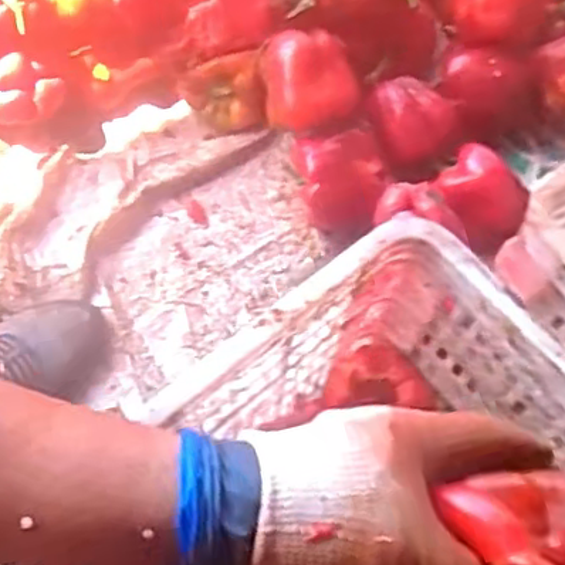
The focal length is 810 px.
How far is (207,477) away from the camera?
0.31 meters

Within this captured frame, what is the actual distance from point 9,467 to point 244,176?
25.40 inches

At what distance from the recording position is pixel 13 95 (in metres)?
0.84

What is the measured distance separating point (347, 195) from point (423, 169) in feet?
0.28

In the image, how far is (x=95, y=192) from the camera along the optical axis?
2.880 ft

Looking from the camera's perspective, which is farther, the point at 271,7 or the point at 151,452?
the point at 271,7

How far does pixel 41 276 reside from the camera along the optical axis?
83.1cm

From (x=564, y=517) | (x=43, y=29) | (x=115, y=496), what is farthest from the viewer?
(x=43, y=29)

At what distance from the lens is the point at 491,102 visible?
0.91 metres

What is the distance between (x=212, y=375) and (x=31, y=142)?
0.48 meters

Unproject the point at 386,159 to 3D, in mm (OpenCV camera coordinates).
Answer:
(107, -129, 855)

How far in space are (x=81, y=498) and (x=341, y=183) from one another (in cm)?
57.8

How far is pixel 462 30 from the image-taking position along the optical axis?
0.88 metres

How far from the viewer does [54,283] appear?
831 millimetres

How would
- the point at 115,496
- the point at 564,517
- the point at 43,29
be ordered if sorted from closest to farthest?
the point at 115,496 < the point at 564,517 < the point at 43,29

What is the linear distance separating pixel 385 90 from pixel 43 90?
1.213 ft

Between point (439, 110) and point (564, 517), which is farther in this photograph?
point (439, 110)

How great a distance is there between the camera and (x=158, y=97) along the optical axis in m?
0.91

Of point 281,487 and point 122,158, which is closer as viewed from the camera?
point 281,487

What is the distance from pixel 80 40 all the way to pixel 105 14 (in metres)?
0.04

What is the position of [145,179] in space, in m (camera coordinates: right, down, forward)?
(-0.153, -0.115, 0.892)

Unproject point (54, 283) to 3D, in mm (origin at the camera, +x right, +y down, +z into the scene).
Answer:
(-237, 1, 831)

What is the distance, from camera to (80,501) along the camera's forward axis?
296 millimetres
